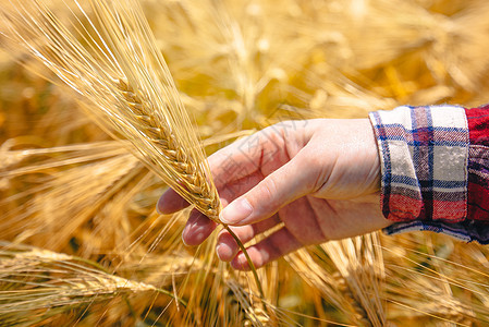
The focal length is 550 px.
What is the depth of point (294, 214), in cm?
48.4
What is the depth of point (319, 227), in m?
0.474
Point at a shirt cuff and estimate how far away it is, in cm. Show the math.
Location: (424, 168)
Endpoints: (415, 107), (434, 230)
Span in the image = sqrt((434 - 415)**2 + (230 - 107)**2) = 124 px
Physical span ~ 9.3 cm
Distance = focal length * physical span / span in the image = 550 * 9.3 / 124 = 41.2 cm
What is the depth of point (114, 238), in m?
0.483
